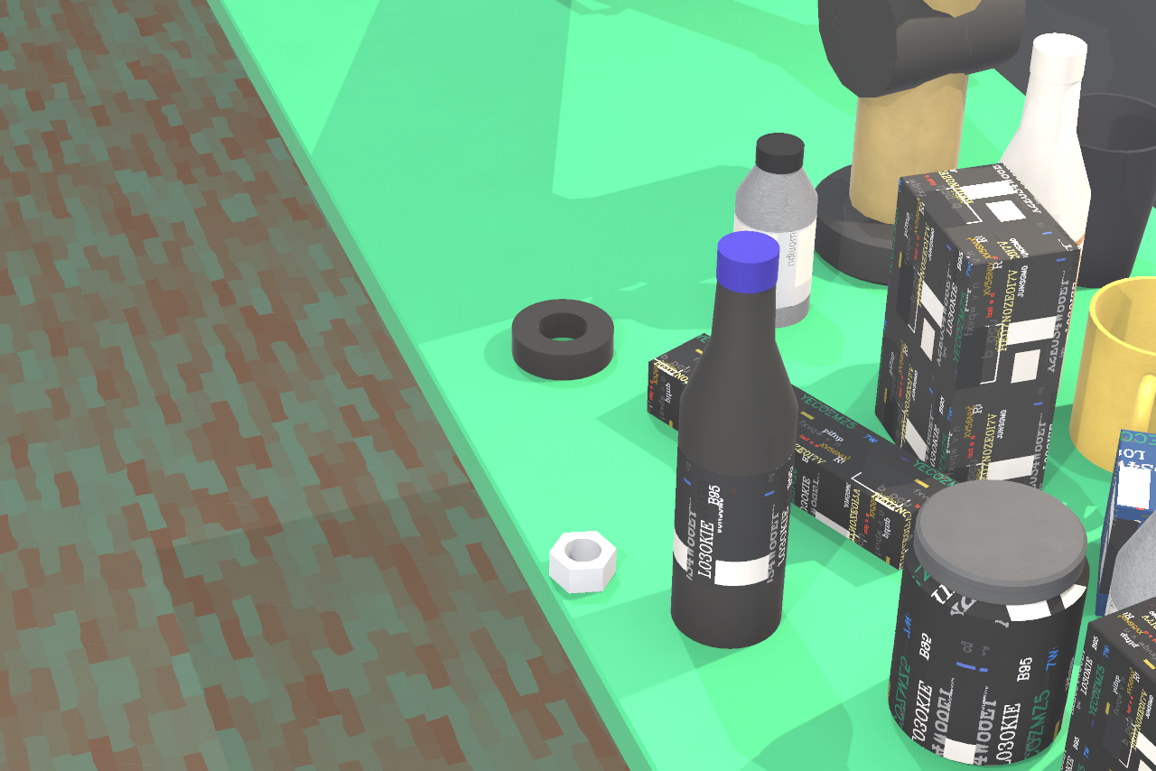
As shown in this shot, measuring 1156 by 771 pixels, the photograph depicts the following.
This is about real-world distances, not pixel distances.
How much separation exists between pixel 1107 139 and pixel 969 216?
0.300 metres

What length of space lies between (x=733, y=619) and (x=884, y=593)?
100 mm

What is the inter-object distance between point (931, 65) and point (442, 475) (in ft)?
4.488

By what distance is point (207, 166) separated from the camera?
10.727 feet

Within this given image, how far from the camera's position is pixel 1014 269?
3.891 ft

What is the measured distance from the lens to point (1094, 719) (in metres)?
0.959

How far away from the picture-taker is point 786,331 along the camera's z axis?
4.664 ft

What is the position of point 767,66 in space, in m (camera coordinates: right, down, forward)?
(0.148, -0.250, 1.729)

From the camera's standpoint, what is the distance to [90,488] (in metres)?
2.631

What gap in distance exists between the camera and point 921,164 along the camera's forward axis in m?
1.438

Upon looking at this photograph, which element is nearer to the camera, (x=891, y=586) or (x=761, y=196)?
(x=891, y=586)

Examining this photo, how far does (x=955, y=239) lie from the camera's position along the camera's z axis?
1.196m

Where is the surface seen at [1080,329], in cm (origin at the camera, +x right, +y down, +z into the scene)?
(32.4, -3.6, 142.7)

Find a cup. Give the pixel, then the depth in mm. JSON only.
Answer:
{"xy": [1115, 182], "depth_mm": 1410}

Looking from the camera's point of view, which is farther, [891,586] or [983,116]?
[983,116]

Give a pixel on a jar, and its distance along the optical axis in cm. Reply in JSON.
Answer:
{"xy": [988, 622], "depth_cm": 104.2}

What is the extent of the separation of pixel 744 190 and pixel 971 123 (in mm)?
335

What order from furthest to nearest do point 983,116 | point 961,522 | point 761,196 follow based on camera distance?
1. point 983,116
2. point 761,196
3. point 961,522

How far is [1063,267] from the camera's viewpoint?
1.195 metres
